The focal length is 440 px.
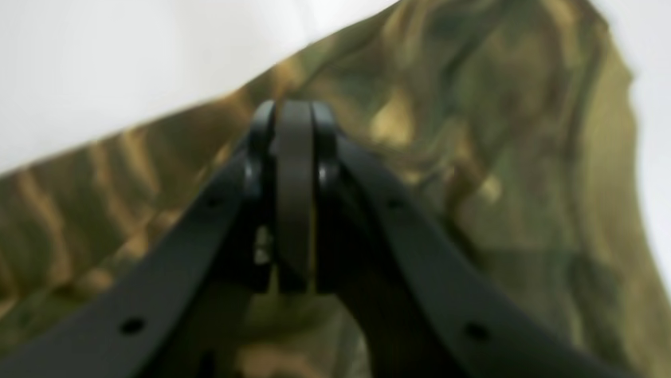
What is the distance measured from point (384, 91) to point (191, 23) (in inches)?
3.99

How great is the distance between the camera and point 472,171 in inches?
5.83

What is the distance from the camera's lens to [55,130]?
22.0cm

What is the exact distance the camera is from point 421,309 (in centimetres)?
6.3

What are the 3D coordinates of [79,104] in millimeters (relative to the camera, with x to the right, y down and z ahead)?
(-132, -44, 214)

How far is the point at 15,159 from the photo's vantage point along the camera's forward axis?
0.755ft

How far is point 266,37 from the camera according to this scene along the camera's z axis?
0.597 ft

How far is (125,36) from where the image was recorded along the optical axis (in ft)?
0.668

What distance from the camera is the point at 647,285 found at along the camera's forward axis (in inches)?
5.89

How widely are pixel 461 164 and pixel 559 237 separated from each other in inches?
1.64

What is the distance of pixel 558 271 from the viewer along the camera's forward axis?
155mm

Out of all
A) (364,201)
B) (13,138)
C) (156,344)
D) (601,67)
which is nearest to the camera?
(156,344)

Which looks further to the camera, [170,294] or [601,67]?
[601,67]

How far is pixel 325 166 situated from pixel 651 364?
13.3 cm

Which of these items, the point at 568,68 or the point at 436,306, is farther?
the point at 568,68

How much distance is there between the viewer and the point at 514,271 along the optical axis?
6.02 inches

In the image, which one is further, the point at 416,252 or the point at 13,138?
the point at 13,138

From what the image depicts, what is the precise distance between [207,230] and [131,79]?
6.31 inches

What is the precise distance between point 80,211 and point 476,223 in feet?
0.591

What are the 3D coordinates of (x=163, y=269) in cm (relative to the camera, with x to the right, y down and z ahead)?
(-2.7, 1.3, 6.8)

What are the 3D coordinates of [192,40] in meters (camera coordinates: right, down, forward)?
(-0.065, -0.068, 0.193)

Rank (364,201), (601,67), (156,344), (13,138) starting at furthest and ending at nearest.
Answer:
(13,138)
(601,67)
(364,201)
(156,344)

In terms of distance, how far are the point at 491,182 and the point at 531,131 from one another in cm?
2.2
